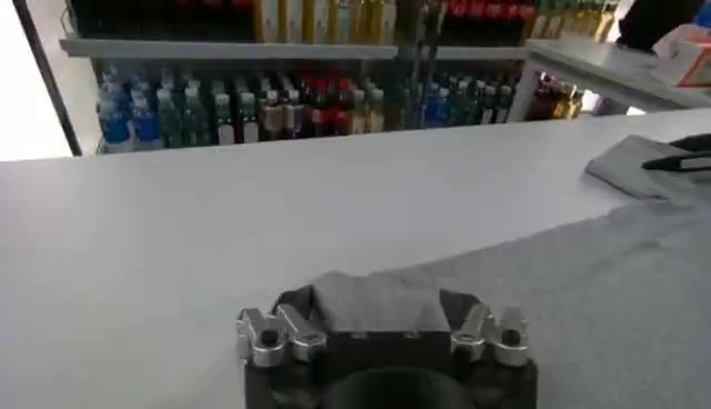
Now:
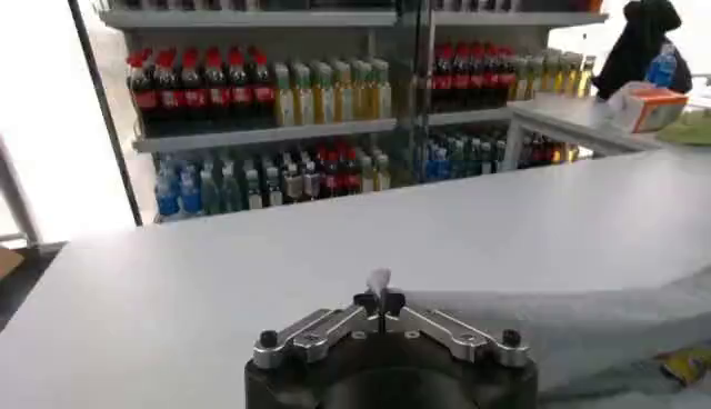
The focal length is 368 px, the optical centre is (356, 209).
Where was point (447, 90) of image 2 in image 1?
[458, 19]
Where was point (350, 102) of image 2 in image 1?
[347, 19]
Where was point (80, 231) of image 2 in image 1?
[3, 153]
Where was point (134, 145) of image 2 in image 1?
[64, 44]
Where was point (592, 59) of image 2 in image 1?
[616, 0]
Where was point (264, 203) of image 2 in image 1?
[237, 137]
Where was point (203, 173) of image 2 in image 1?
[161, 93]
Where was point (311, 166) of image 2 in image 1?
[295, 95]
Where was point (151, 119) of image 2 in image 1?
[87, 11]
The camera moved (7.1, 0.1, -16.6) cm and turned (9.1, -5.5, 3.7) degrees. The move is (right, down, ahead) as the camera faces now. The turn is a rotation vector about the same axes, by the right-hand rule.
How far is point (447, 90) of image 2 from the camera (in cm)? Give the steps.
In image 1: (458, 19)
Lens distortion: small
Corrected for the turn = (458, 19) rotated by (-9.1, 5.5, -3.7) degrees = (479, 77)
Parallax in x = 479 − 447 = 32 px
Pixels from centre = 479 − 356 = 123 px
Depth = (focal length × move right − pixels from centre × move ahead) ÷ parallax = (368 × 7.1 − 123 × (-16.6)) ÷ 32 = (2612.8 − (-2041.8)) ÷ 32 = 4654.6 ÷ 32 = 145.5 cm
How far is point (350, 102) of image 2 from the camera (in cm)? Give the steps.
In image 1: (347, 19)
Lens distortion: small
Corrected for the turn = (347, 19) rotated by (-9.1, 5.5, -3.7) degrees = (372, 88)
Parallax in x = 372 − 350 = 22 px
Pixels from centre = 372 − 356 = 16 px
Depth = (focal length × move right − pixels from centre × move ahead) ÷ parallax = (368 × 7.1 − 16 × (-16.6)) ÷ 22 = (2612.8 − (-265.6)) ÷ 22 = 2878.4 ÷ 22 = 130.8 cm
